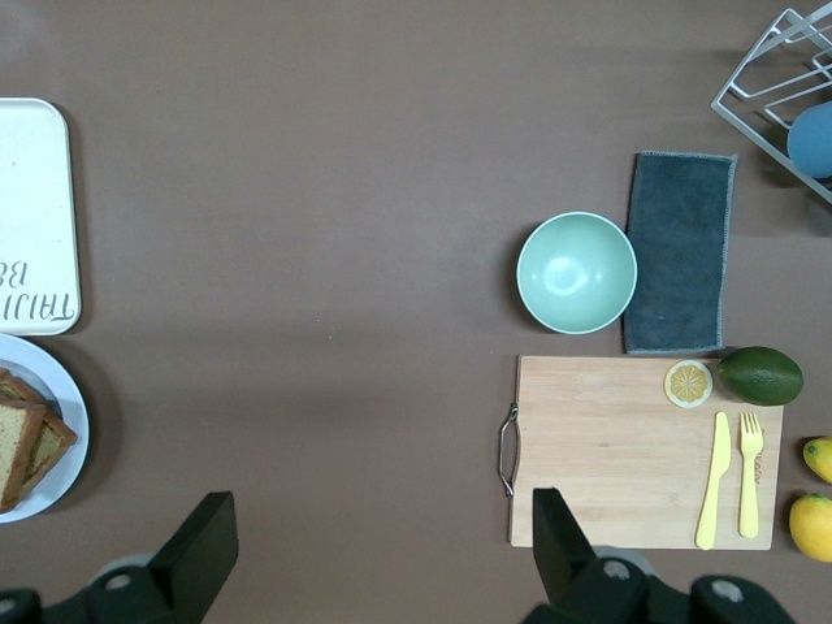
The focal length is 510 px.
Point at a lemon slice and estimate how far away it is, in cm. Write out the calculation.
Position in the image: (689, 382)
Edges: (664, 384), (713, 384)
Apparent size = 713 - 664 = 49 px
Physical size: about 5.9 cm
Depth = focal length * physical size / apparent size = 510 * 5.9 / 49 = 61.4 cm
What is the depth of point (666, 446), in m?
0.61
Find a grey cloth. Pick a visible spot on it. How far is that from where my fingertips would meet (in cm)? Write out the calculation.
Where the fingertips would meet: pixel (385, 497), depth: about 16.4 cm
Grey cloth: pixel (680, 200), depth: about 59.4 cm
Forward = object depth - fingertip depth = 59.4 - 16.4 = 43.0 cm
Right of the fingertips: about 32.1 cm
Down from the fingertips: about -19.4 cm
Total distance = sqrt(forward^2 + right^2 + down^2) = sqrt(43.0^2 + 32.1^2 + (-19.4)^2) = 57.1 cm
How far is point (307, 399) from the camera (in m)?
0.60
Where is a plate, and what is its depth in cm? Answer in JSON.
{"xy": [24, 358], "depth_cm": 55.7}
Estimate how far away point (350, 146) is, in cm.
57.9
